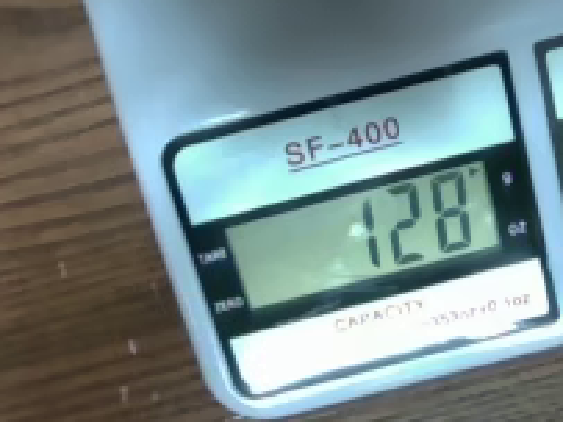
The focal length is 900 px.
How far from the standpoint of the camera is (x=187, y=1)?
171mm

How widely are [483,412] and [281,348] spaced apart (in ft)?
0.169

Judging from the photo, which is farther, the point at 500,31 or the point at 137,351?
the point at 137,351

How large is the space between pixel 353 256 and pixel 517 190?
0.035m

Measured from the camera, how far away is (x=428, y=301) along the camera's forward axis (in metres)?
0.182

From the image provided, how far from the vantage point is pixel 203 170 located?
17.7 centimetres

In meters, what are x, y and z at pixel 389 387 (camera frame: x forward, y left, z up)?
(0.187, -0.023, -0.037)

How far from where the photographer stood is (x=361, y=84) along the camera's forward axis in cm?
17.2

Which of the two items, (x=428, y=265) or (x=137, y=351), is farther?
(x=137, y=351)

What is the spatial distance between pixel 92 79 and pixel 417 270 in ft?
0.260

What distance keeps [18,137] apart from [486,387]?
11.6 centimetres

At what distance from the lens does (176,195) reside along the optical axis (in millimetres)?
178

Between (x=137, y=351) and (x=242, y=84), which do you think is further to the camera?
(x=137, y=351)

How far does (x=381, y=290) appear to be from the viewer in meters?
0.182

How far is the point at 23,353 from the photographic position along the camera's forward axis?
20.4cm

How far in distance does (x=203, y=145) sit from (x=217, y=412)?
0.211ft

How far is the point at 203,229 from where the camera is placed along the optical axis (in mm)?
179

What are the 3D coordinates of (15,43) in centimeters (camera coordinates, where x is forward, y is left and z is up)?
(19.6, 5.5, 3.5)

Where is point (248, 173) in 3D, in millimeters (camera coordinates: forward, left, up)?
(176, 6, 7)

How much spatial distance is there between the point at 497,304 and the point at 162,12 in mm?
87

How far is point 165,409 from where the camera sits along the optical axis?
0.204 meters
